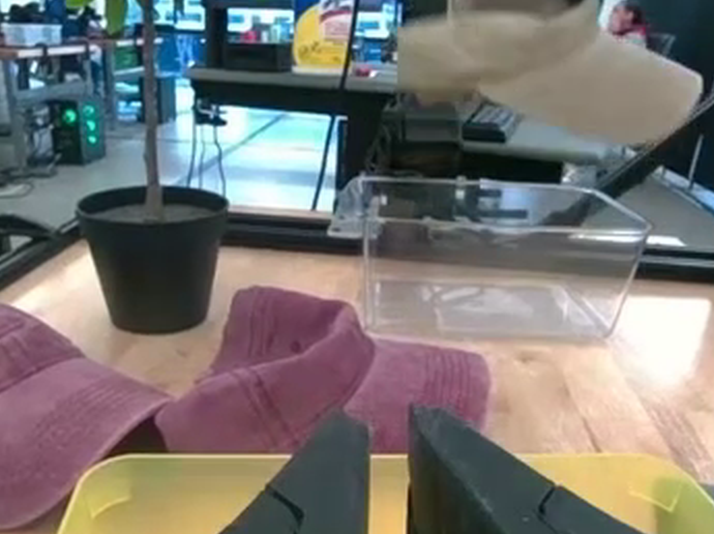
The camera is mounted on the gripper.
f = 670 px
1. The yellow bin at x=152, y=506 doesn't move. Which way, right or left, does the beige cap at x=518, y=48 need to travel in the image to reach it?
left
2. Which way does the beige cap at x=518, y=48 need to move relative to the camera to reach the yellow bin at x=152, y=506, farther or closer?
closer
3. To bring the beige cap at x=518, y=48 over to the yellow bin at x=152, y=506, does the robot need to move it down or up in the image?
down
